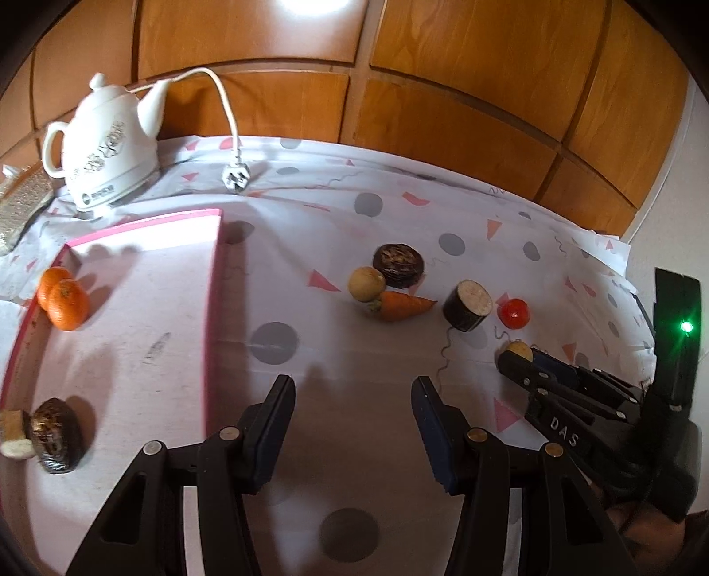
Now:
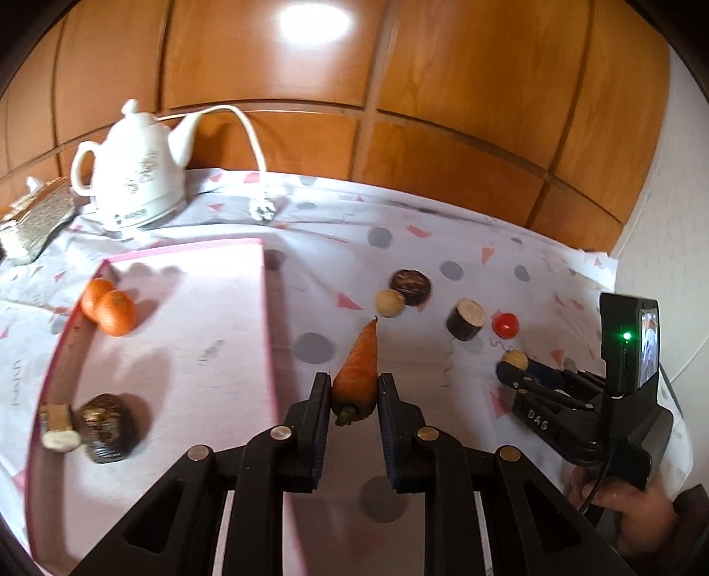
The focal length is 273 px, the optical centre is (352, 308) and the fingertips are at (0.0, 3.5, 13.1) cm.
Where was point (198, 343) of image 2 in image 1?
[147, 336]
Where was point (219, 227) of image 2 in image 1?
[186, 198]
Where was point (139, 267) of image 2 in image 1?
[98, 249]
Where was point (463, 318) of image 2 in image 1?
[465, 305]
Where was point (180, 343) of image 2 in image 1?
[128, 337]
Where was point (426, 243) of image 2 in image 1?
[423, 212]
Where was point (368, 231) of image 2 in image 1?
[356, 197]
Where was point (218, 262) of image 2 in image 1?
[177, 239]
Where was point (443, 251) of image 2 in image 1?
[443, 222]
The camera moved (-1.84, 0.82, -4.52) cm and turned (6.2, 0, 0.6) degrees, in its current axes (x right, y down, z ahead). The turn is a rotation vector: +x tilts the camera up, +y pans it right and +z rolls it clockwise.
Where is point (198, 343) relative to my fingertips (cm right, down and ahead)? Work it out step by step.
Match in image 1: (147, 336)
Lens distortion: too large to triangulate
Depth ≈ 18.4 cm
Right of the camera ≈ -11.8 cm
Down from the camera ≈ 2.7 cm
From the fingertips = (right, down, depth) - fingertips = (-11.8, 2.7, 18.4) - (0.0, 3.5, 13.1) = (-11.8, -0.8, 5.3) cm
Between the fingers? no
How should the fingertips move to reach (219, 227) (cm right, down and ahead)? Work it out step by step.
Match in image 1: (186, 198)
Lens distortion: too large to triangulate
Depth ≈ 27.8 cm
Right of the camera ≈ -15.4 cm
Down from the camera ≈ -9.3 cm
From the fingertips = (right, down, depth) - fingertips = (-15.4, -9.3, 27.8) - (0.0, 3.5, 13.1) = (-15.4, -12.8, 14.7) cm
Between the fingers? no
